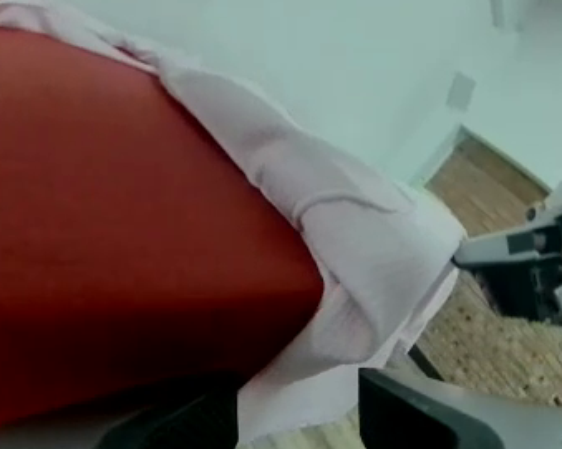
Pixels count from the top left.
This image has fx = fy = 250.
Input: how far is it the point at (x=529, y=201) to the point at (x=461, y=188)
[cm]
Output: 44.5 centimeters
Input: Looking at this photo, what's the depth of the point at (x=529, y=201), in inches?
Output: 44.2 inches
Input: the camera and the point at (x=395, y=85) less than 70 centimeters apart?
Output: No
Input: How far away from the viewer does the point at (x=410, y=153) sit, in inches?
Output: 59.0 inches
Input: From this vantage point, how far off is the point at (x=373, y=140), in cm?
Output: 129.8 centimeters
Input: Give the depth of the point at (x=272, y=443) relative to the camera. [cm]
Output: 65.9 centimeters
